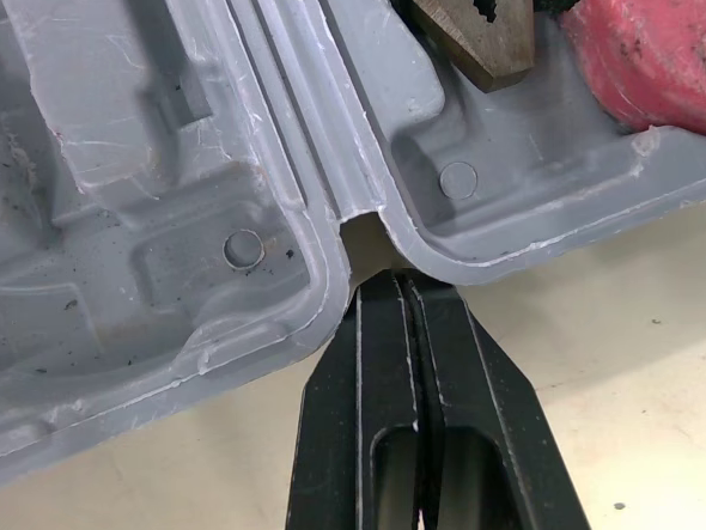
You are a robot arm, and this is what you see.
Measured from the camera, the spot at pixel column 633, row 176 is 3.4 inches away.
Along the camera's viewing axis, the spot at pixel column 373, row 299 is 3.4 inches out.
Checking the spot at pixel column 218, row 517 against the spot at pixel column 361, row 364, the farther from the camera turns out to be the spot at pixel column 218, row 517.
